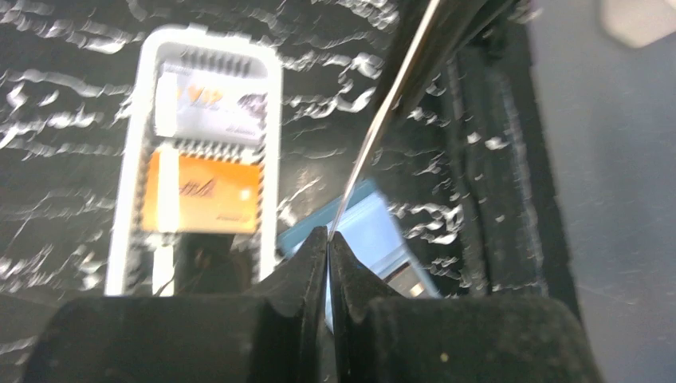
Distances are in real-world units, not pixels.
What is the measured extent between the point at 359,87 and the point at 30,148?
11.47 inches

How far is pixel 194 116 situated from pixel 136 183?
73mm

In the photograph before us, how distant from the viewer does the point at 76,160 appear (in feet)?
0.878

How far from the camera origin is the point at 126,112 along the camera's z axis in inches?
11.28

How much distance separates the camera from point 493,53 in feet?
1.445

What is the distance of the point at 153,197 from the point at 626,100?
646 mm

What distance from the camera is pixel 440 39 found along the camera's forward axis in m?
0.098

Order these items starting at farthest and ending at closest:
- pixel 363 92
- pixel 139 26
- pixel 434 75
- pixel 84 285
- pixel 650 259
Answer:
pixel 650 259
pixel 363 92
pixel 139 26
pixel 84 285
pixel 434 75

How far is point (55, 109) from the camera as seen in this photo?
0.270 metres

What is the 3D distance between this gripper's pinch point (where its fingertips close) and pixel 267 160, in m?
0.143

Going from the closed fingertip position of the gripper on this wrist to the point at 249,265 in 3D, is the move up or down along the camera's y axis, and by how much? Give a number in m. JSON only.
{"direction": "down", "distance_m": 0.040}

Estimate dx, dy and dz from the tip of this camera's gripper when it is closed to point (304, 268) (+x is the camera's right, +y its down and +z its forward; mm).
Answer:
(-5, 3, -53)

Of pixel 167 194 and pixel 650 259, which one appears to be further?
pixel 650 259

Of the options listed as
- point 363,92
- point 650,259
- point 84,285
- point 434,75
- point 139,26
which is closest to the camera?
point 434,75

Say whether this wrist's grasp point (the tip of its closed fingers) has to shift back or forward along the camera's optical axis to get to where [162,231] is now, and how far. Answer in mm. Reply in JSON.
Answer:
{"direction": "forward", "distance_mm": 114}

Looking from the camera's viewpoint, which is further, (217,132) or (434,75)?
(217,132)

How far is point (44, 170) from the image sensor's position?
0.851 feet

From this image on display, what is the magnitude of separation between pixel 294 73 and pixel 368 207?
153 millimetres

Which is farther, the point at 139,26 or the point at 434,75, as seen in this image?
the point at 139,26

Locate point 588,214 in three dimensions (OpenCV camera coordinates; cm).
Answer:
(33.1, 2.5, 43.9)

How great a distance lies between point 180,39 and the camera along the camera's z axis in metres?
0.276

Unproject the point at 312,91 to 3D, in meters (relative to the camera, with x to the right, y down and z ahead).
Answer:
(-0.020, -0.104, 0.347)

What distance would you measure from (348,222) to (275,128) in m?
0.102

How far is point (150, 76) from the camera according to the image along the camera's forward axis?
26.1 centimetres

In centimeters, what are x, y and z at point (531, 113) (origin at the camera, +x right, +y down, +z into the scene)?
(25.8, -10.5, 44.1)

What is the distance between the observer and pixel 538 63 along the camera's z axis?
0.466 meters

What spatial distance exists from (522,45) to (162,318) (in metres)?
0.554
